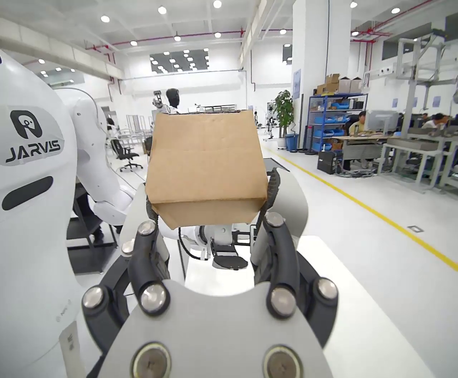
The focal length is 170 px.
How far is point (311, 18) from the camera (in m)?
3.757
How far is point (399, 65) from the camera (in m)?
2.957
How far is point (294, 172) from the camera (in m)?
3.735
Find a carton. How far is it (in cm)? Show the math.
Pixel: (205, 160)
Endpoints: (147, 172), (265, 167)
Span in pixels = √((265 - 147)² + (172 - 167)²) = 118 px
Actual span ≈ 7.6 cm
Distance = focal length × actual span / span in pixels = 170 × 7.6 / 118 = 10.9 cm
